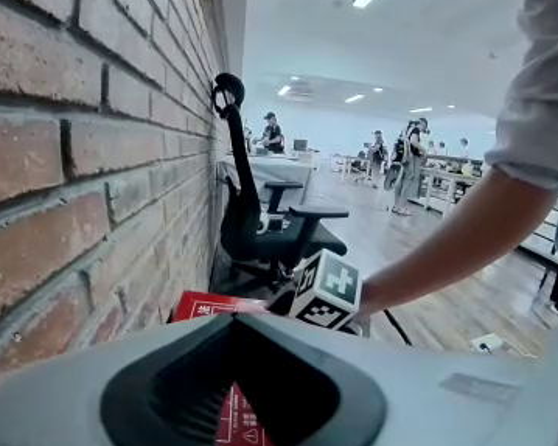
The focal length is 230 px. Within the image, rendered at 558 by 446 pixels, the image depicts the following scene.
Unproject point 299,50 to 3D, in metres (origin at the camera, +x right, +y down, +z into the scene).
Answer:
(0.477, -2.962, 3.527)

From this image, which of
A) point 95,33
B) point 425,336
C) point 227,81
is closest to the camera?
point 95,33

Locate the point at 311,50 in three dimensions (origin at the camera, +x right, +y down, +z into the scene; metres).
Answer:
(0.695, -2.959, 3.538)

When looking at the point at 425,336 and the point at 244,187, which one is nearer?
the point at 244,187

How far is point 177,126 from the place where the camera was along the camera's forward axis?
0.438m

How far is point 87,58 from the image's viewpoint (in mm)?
122

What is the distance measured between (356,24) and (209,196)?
13.738 feet

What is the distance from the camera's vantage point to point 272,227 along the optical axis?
4.259 feet

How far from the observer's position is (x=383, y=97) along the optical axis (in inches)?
175.71

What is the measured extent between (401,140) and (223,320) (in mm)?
4511

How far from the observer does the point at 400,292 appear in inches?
11.85

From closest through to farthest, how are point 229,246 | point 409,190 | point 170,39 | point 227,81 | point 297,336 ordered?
1. point 297,336
2. point 170,39
3. point 227,81
4. point 229,246
5. point 409,190

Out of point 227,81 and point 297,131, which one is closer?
point 227,81

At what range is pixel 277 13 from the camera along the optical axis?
298.5 centimetres

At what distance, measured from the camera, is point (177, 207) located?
1.594 feet

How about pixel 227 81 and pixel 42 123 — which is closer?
pixel 42 123

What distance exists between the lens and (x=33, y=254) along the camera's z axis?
96mm

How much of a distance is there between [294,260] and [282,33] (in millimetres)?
3967

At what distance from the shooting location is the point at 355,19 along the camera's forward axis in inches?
123.30

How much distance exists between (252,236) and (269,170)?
1.987 ft

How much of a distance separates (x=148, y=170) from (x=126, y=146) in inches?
2.99

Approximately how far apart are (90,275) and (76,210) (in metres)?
0.065

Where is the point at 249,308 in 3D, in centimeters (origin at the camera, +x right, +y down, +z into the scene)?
(-5.9, 18.5, 49.0)
